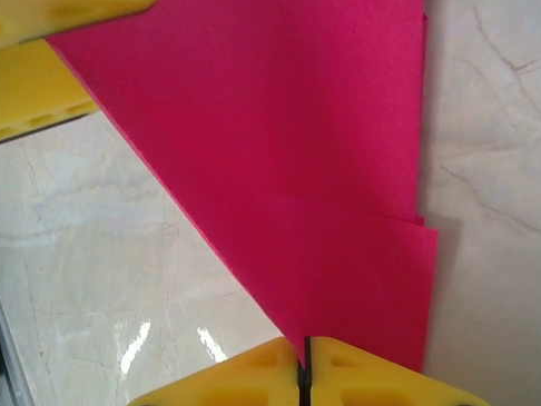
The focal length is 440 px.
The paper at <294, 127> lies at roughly 10.5 centimeters from the camera.
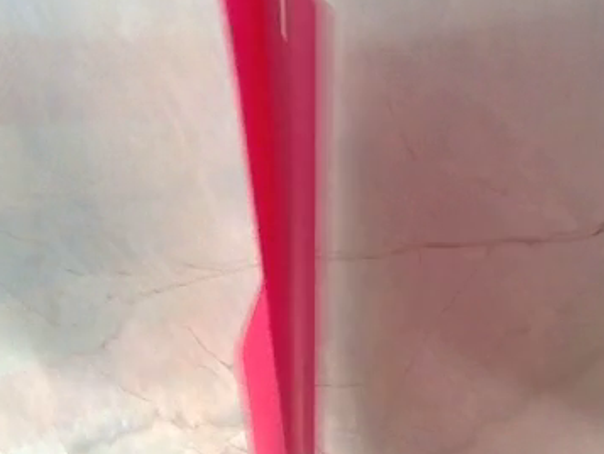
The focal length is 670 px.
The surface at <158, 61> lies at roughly 15.8 centimeters from the camera.
